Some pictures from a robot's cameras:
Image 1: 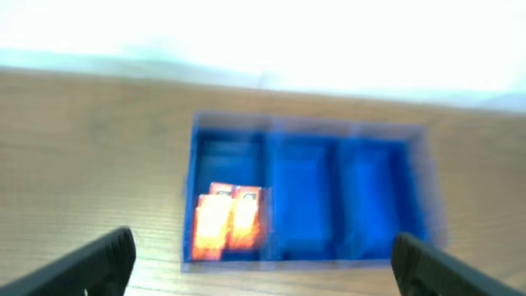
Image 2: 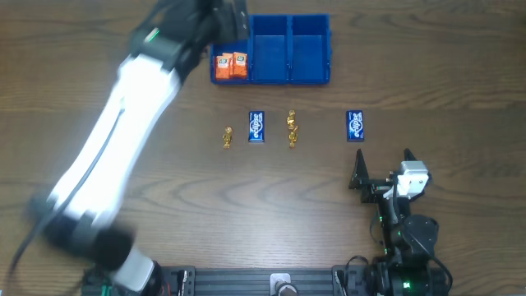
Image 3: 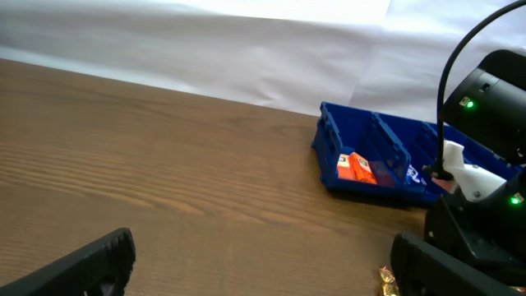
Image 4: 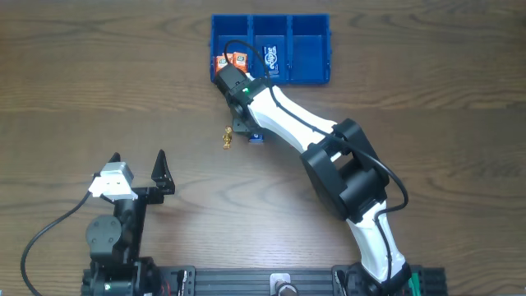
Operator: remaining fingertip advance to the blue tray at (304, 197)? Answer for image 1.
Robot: 27.5 centimetres.
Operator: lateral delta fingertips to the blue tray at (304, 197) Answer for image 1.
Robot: 5.7 centimetres right.
